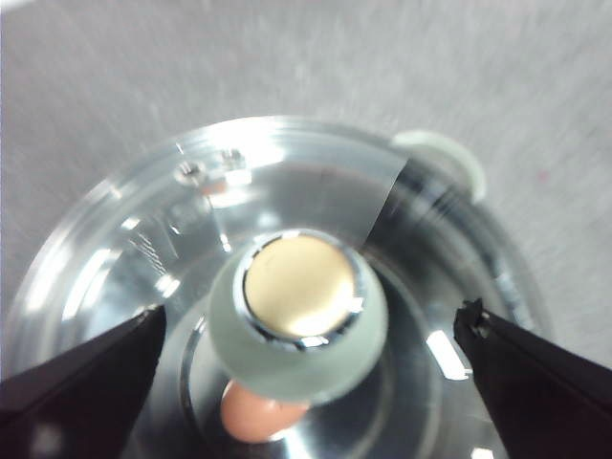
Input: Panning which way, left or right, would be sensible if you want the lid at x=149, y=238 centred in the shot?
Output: Left
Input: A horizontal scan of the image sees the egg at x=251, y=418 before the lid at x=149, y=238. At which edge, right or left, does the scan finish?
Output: Left
